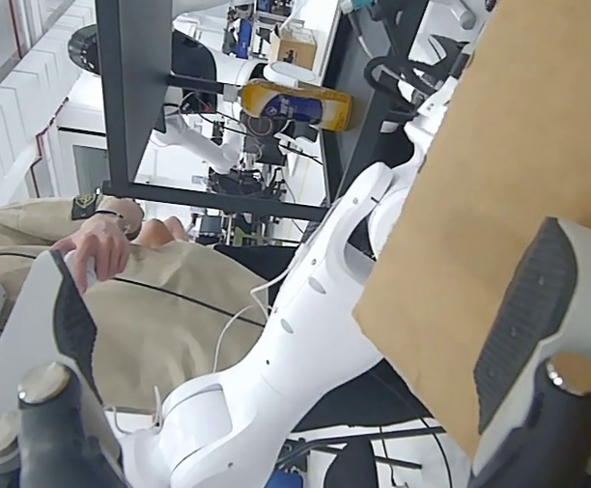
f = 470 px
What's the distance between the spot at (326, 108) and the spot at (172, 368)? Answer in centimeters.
46.3

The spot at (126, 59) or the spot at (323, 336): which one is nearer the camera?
spot at (323, 336)

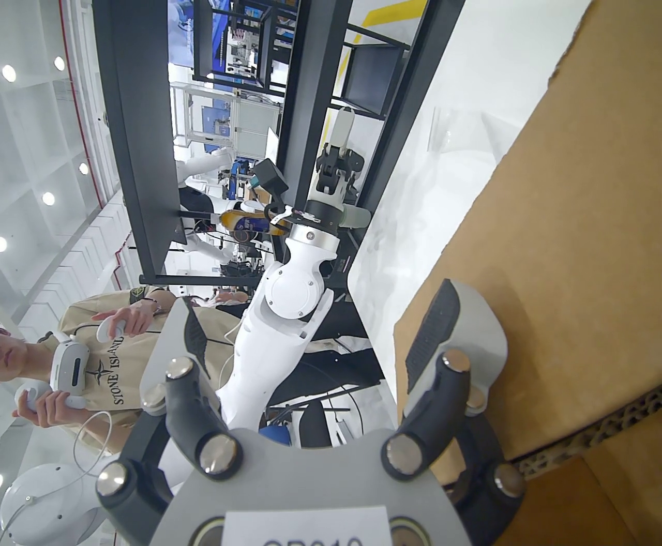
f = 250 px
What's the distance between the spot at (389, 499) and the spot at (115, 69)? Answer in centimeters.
53.7

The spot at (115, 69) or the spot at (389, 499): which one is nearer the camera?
spot at (389, 499)

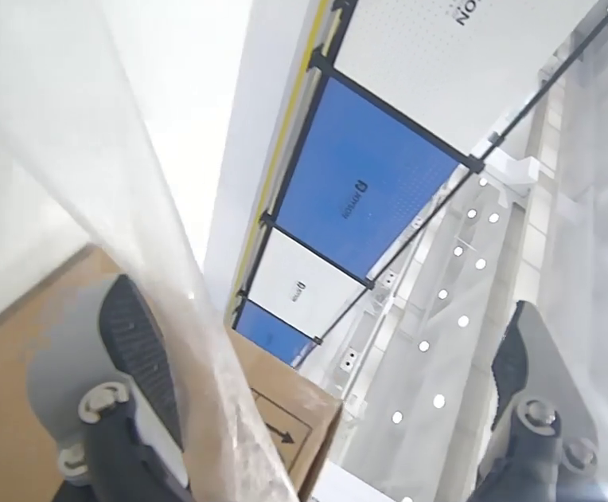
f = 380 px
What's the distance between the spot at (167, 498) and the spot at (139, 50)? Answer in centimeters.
17.4

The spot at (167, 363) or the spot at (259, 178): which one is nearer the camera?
spot at (167, 363)

